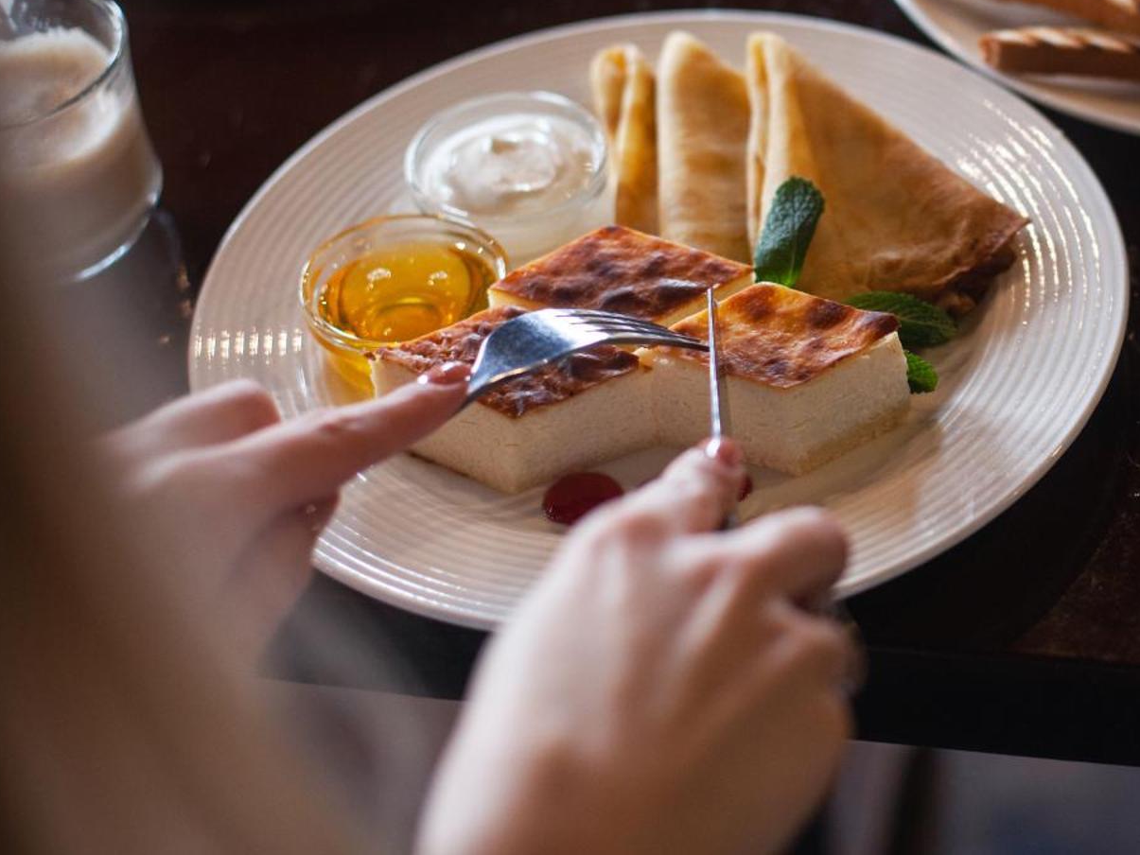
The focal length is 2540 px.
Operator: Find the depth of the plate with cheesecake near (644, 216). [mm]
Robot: 755 mm.
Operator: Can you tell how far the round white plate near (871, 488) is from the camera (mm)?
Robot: 659 mm.
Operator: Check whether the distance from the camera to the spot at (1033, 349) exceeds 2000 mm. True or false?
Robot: False.
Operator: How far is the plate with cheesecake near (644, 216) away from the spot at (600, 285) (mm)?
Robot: 70 mm.
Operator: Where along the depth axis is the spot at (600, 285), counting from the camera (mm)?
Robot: 687 mm.
